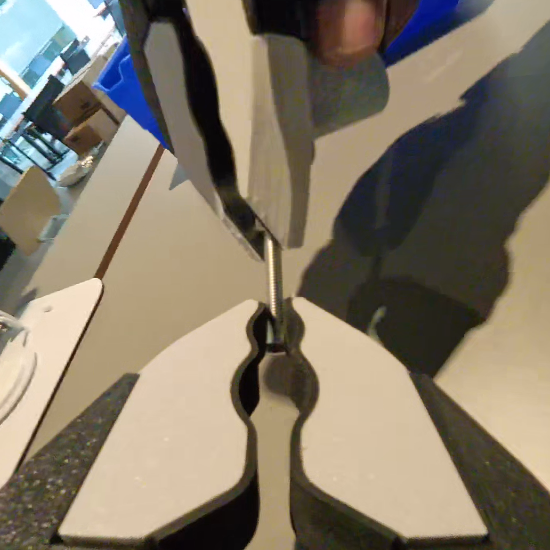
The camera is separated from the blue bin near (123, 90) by 39.1 centimetres.
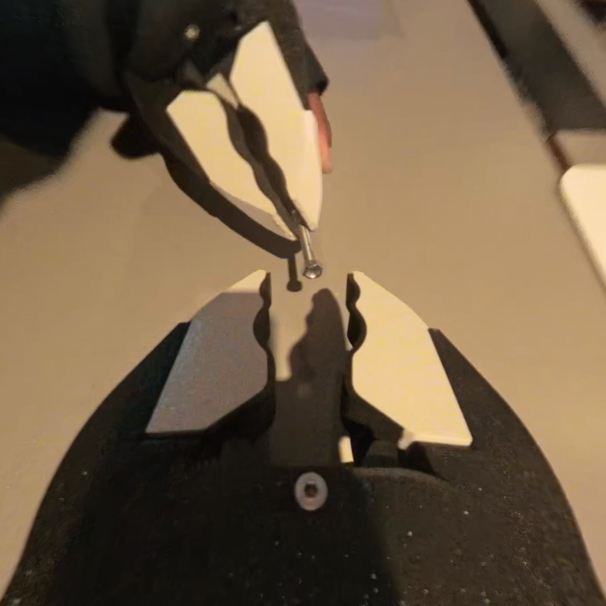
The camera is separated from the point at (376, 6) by 31.4 centimetres.
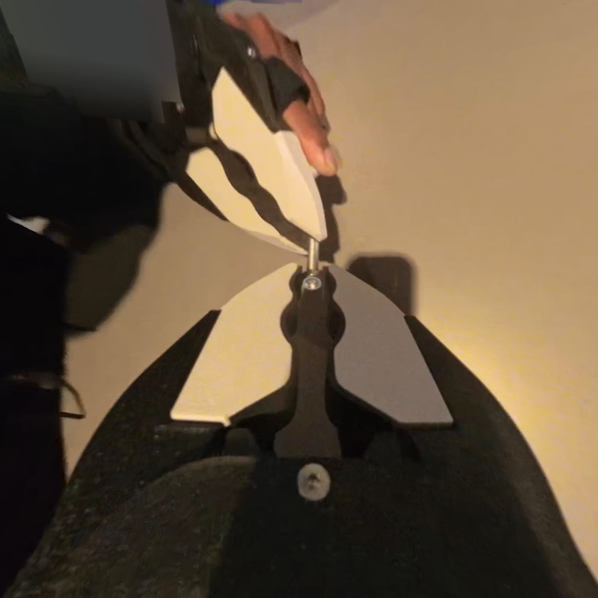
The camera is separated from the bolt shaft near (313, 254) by 14.9 centimetres.
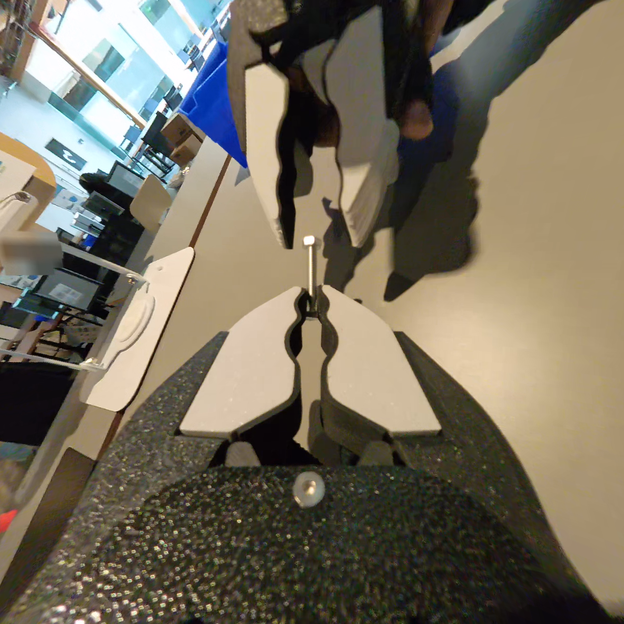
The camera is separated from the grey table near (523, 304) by 12.4 centimetres.
